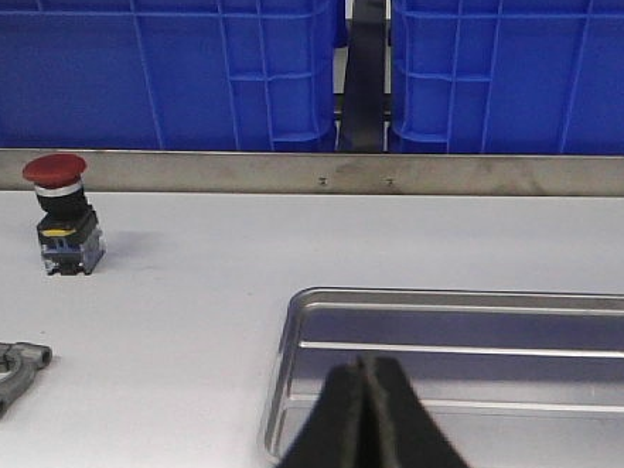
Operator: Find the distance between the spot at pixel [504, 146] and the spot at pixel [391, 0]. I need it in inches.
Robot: 5.8
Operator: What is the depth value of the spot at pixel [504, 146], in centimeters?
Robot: 56.1
